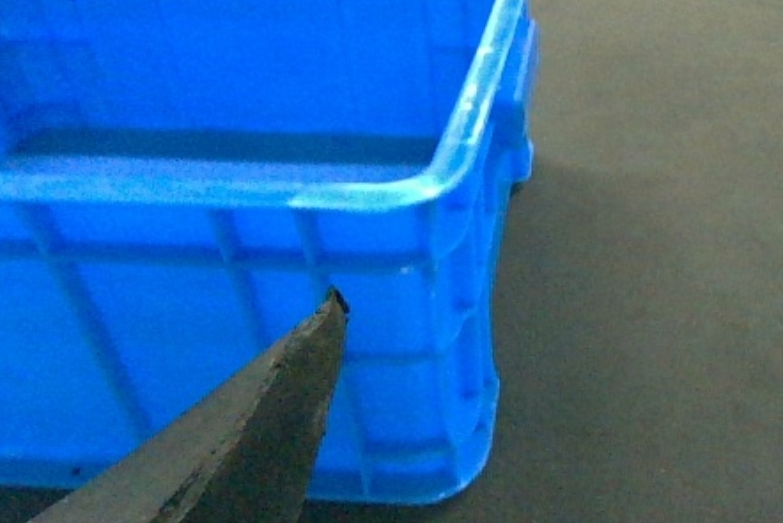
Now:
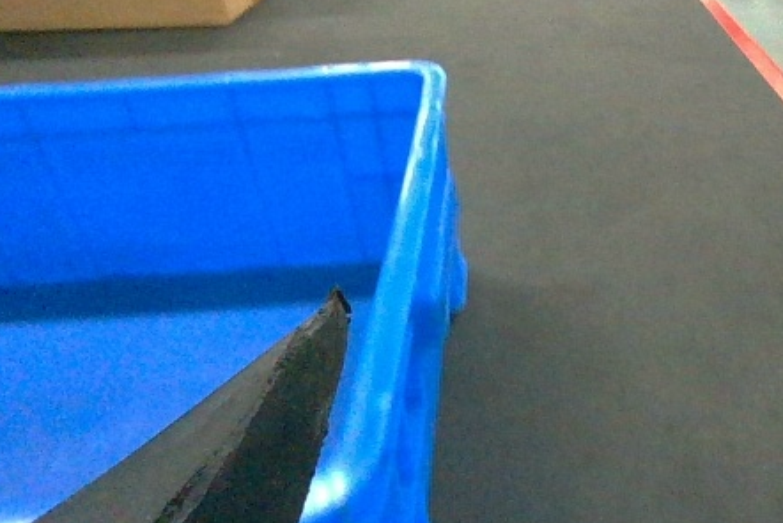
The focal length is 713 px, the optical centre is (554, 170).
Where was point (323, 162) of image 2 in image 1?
[409, 27]
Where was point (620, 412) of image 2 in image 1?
[675, 278]
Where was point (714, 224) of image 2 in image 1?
[779, 140]
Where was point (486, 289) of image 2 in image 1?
[549, 169]
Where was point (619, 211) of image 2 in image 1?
[684, 122]
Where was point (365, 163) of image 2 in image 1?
[449, 32]
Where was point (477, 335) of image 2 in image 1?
[540, 207]
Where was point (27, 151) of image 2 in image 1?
out of view
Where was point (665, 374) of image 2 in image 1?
[721, 254]
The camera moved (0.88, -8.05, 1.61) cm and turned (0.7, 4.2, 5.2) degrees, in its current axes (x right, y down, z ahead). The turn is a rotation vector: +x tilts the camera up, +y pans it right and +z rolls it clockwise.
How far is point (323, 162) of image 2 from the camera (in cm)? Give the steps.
Match in image 1: (409, 27)
Lens distortion: small
Without the rotation = (409, 27) rotated by (-0.7, -4.2, -5.2) degrees = (342, 50)
Shift in y = 50 - 162 = -112 px
Pixels from centre = 50 - 170 = -120 px
Depth = (focal length * move down - pixels from centre * move ahead) / shift = (713 * (-8.05) - (-120) * 1.61) / (-112) = (-5739.65 - (-193.2)) / (-112) = -5546.45 / (-112) = 49.5 cm
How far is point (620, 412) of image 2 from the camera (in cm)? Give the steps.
Match in image 1: (675, 278)
Lens distortion: small
Without the rotation = (675, 278) rotated by (-0.7, -4.2, -5.2) degrees = (632, 277)
Shift in y = 277 - 412 = -135 px
Pixels from centre = 277 - 170 = 107 px
Depth = (focal length * move down - pixels from centre * move ahead) / shift = (713 * (-8.05) - 107 * 1.61) / (-135) = (-5739.65 - 172.27) / (-135) = -5911.92 / (-135) = 43.8 cm
